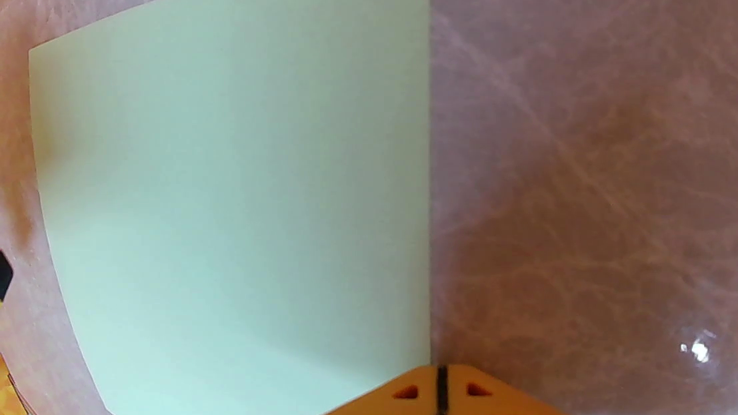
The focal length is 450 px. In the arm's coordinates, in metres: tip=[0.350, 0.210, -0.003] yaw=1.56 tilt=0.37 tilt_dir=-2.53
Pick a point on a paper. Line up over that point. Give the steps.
Paper: at (232, 140)
Going straight down, the gripper lands at: (447, 365)
Offset right in the picture ~ -0.056 m
Offset up in the picture ~ 0.048 m
Picture right, in the arm's axes = (cos(yaw), sin(yaw)) = (cos(1.56), sin(1.56)) = (0.011, 1.000)
Picture up, in the arm's axes = (-sin(yaw), cos(yaw)) = (-1.000, 0.011)
Move = offset right * picture right + offset up * picture up = -0.056 * (0.011, 1.000) + 0.048 * (-1.000, 0.011) = (-0.049, -0.055) m
New position = tip + move = (0.350, 0.210) + (-0.049, -0.055) = (0.301, 0.155) m
Distance to move = sqrt((-0.049)**2 + (-0.055)**2) = 0.074 m
Already lined up (within 0.02 m)? 0.074 >= 0.02, so no
